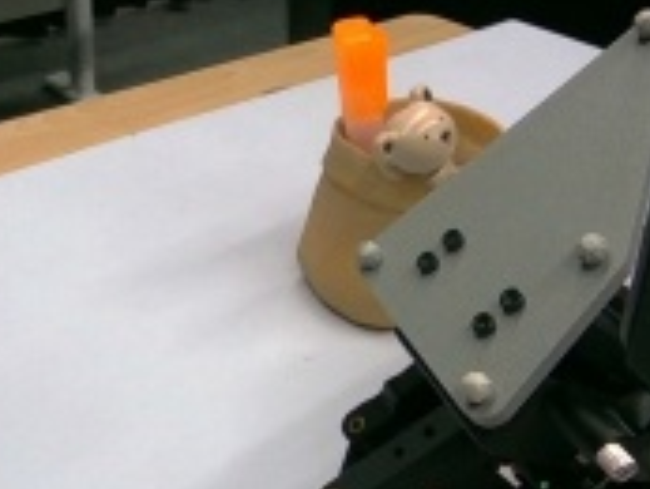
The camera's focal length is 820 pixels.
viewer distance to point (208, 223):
42 centimetres
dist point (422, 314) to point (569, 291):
3 centimetres
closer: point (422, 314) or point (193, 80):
Point (422, 314)
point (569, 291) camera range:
16 centimetres
